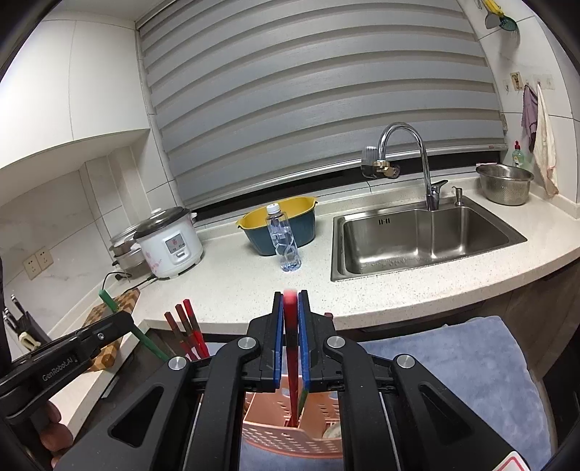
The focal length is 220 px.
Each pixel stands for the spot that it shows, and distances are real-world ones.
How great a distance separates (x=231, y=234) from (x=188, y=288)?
41.8 cm

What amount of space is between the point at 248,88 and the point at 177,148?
1.479 ft

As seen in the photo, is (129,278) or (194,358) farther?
(129,278)

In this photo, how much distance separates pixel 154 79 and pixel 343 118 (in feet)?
3.26

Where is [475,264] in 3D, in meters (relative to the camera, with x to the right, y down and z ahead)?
(0.405, 0.047, 0.372)

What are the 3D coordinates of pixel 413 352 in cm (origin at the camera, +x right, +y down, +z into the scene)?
(21.0, 18.8, 31.2)

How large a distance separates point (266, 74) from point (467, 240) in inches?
40.81

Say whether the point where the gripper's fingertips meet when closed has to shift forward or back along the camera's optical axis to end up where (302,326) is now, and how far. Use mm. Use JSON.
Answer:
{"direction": "back", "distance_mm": 37}

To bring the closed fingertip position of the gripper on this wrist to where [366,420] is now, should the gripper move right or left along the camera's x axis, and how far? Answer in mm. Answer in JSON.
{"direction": "right", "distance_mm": 19}

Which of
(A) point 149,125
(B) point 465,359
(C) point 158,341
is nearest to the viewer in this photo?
(B) point 465,359

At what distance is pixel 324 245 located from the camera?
67.1cm

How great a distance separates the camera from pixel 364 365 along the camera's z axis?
0.07 metres

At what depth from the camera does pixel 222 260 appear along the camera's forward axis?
788mm

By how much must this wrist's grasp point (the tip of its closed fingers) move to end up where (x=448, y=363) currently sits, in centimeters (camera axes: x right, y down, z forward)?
(25.2, 15.8, 12.8)

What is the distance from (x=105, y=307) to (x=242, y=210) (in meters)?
0.78

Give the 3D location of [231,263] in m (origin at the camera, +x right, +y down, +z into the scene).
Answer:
(-0.204, 0.067, 0.744)

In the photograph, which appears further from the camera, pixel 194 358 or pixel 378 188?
pixel 378 188

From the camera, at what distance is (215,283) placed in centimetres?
64.8

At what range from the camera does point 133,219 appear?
3.247 ft

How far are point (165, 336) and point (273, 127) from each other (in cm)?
87.4

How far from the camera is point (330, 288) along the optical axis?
478mm

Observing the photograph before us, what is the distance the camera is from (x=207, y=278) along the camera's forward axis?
0.69 metres

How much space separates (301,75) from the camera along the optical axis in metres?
0.71

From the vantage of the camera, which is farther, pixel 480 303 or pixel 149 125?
pixel 149 125

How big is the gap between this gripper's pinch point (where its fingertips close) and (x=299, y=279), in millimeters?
419

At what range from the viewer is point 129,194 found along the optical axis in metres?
0.93

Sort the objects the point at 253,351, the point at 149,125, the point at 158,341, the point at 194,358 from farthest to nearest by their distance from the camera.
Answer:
the point at 149,125 → the point at 158,341 → the point at 194,358 → the point at 253,351
